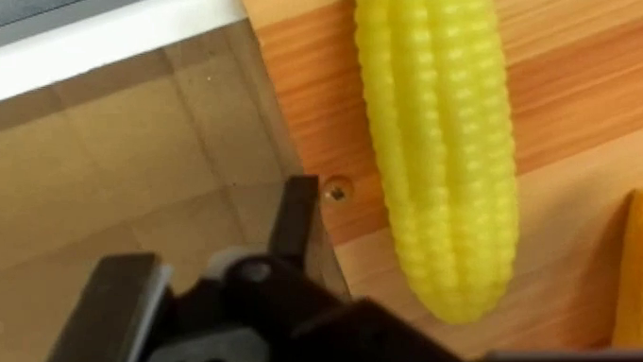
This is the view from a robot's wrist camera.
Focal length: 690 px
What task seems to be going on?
Possibly picking up play food.
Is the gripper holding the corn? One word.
No
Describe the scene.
A yellow toy-like corn cob lies on a striped wooden surface with a screw set into it, and part of an orange object shows at the right edge. A black gripper reaches in from the bottom left. Behind it is a brownish, tiled-looking area with a white edge at the top left.
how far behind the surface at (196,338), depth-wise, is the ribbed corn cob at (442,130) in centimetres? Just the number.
6.0
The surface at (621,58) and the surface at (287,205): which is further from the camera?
surface at (621,58)
